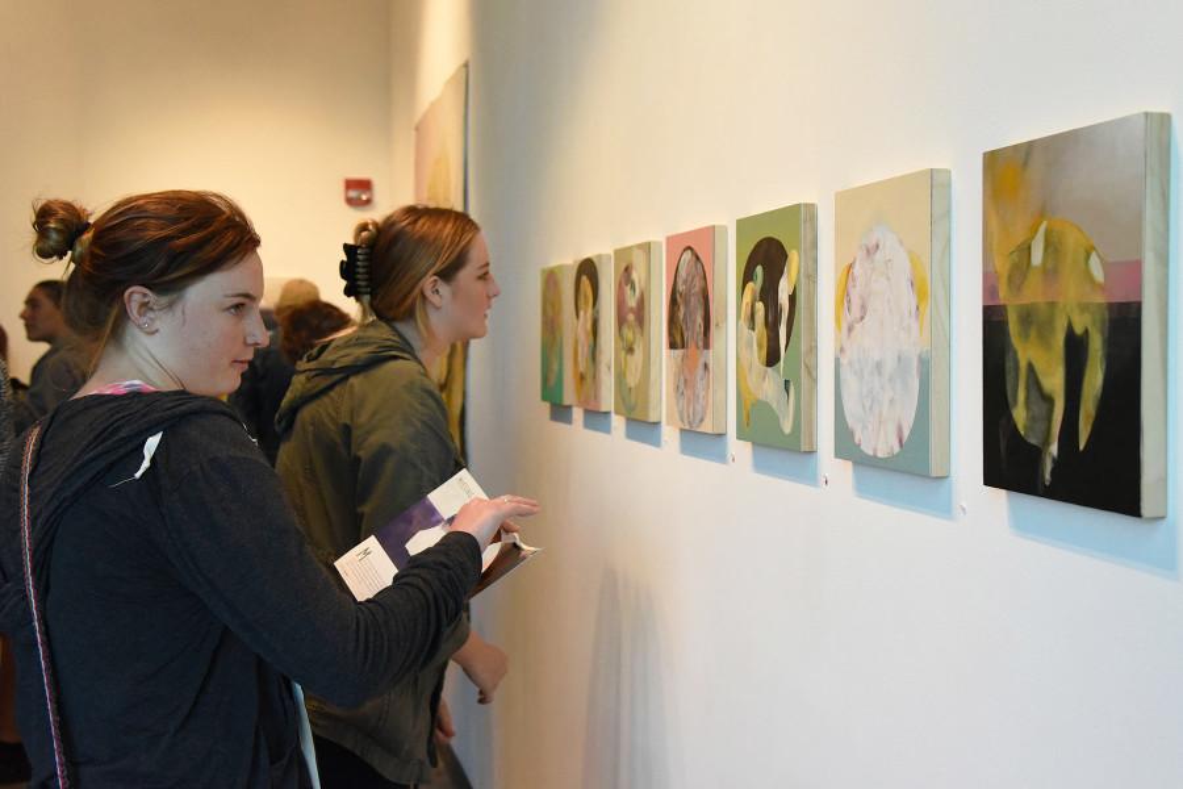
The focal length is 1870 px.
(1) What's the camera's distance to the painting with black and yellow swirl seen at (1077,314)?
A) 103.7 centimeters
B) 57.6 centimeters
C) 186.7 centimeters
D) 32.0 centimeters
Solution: C
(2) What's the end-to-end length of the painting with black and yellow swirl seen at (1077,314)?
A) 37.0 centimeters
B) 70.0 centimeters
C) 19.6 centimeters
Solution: A
